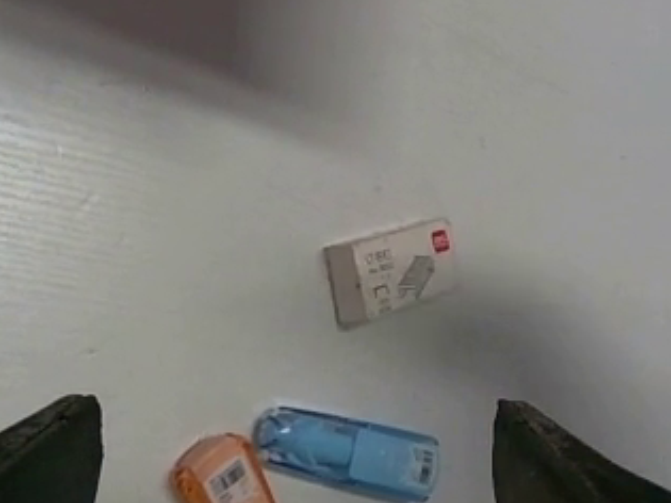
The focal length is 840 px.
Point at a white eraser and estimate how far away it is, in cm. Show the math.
Pixel: (393, 271)
Edge pixels: (383, 234), (402, 308)
Span in pixels = √((402 − 383)² + (308 − 234)²) = 76 px
Actual span ≈ 2.9 cm
Distance from the camera = focal length × actual span / span in pixels = 840 × 2.9 / 76 = 32.1 cm
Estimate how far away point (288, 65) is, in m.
0.303
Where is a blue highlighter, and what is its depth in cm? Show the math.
Pixel: (369, 459)
Edge pixels: (337, 486), (353, 420)
Span in pixels = √((353 − 337)² + (486 − 420)²) = 68 px
Actual span ≈ 2.5 cm
Distance from the camera = focal length × actual span / span in pixels = 840 × 2.5 / 68 = 30.9 cm
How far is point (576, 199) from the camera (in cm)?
42.1
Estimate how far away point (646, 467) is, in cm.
46.6
